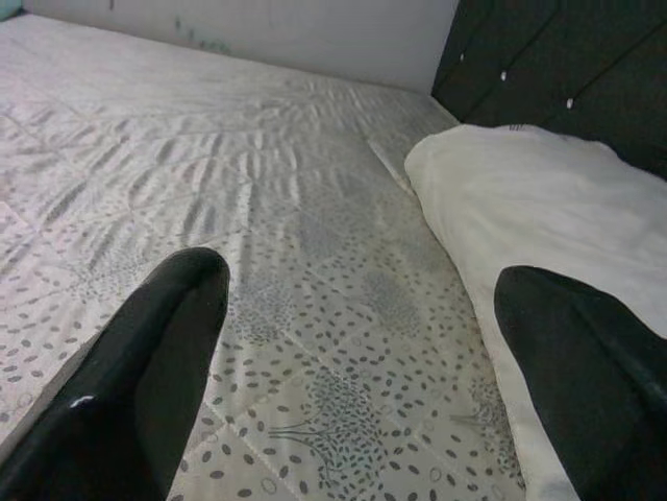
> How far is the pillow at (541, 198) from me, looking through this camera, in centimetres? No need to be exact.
44
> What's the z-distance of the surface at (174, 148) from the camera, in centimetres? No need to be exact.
66
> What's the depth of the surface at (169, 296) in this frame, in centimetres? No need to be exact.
7
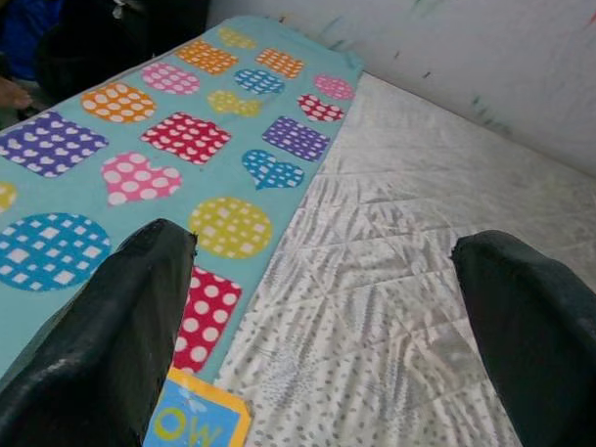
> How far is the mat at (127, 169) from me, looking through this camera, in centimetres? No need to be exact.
64
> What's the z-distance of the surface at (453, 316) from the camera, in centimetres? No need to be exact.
64
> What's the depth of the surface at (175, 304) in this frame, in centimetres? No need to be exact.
9
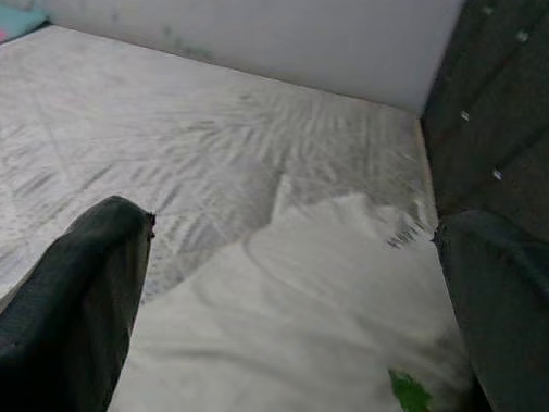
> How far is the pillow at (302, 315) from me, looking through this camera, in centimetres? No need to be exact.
40
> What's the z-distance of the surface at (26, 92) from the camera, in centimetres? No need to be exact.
100
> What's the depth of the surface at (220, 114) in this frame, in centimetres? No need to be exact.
108
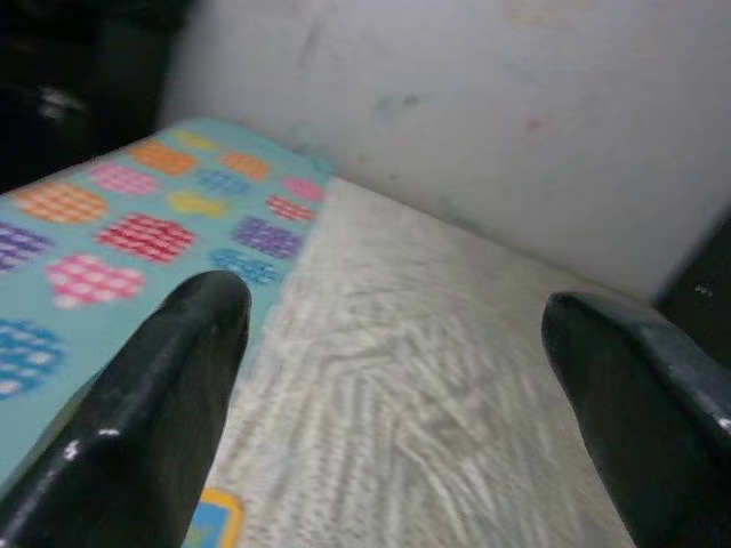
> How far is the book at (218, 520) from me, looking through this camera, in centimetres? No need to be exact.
44
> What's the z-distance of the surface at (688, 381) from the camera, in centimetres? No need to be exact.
6
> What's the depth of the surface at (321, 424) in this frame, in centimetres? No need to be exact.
60
